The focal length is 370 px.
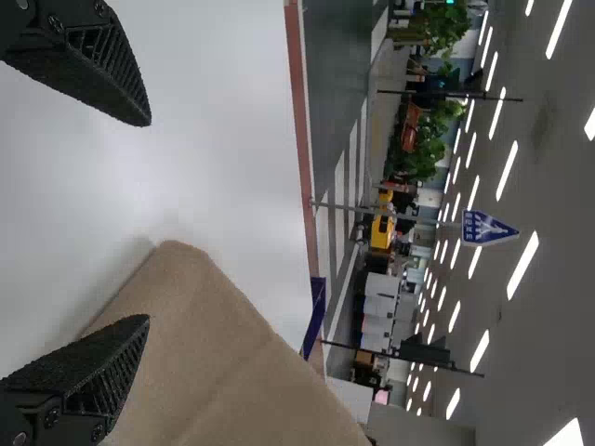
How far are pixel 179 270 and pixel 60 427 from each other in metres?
0.20

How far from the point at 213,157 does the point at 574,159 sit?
4936mm

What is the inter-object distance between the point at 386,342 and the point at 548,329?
18.144ft

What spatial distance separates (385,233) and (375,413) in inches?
133.51

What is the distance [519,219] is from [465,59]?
6.88 metres

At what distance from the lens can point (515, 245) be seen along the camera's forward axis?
18.048 ft

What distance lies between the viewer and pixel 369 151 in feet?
23.88

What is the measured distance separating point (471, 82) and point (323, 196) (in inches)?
145.84

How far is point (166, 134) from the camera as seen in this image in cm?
34.4

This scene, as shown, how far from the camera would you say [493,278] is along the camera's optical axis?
20.736 ft

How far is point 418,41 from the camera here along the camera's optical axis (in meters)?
7.88

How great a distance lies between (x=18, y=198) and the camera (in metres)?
0.22

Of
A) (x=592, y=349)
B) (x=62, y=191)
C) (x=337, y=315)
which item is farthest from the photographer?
(x=337, y=315)

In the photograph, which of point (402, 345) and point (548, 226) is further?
point (402, 345)

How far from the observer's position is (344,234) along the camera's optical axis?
21.327 feet

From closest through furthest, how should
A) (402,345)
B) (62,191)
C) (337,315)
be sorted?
1. (62,191)
2. (402,345)
3. (337,315)

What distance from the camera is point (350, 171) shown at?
5897mm

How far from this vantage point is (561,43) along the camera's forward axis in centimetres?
499.7

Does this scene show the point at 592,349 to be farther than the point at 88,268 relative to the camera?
Yes

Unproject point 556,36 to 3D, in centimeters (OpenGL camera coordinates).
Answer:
(368.3, 259.9, -513.0)

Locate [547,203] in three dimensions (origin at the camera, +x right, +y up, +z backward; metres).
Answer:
(3.221, 0.212, -4.655)

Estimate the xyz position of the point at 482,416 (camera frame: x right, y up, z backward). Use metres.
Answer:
(2.932, -3.116, -5.694)

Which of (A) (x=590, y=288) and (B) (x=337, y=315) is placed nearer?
(A) (x=590, y=288)
